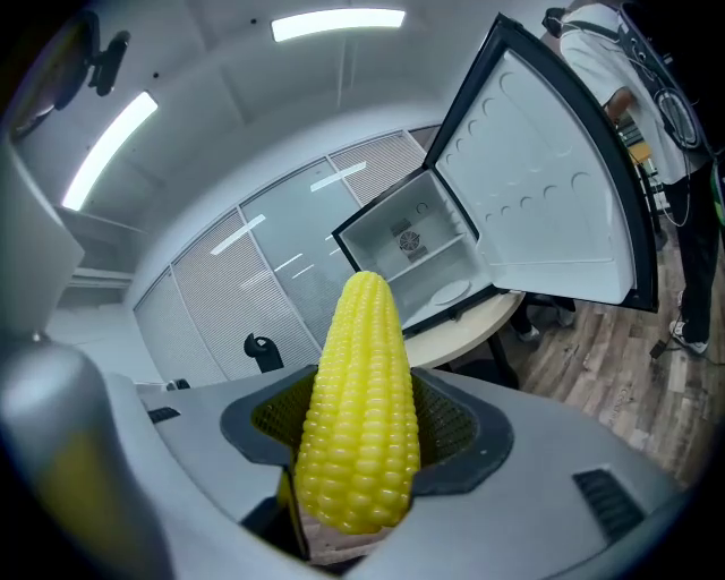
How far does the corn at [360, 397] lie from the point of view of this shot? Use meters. 0.074 meters
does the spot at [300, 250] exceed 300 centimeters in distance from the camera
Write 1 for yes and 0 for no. 0
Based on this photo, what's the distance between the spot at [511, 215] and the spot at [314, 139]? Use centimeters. 226.7 centimeters
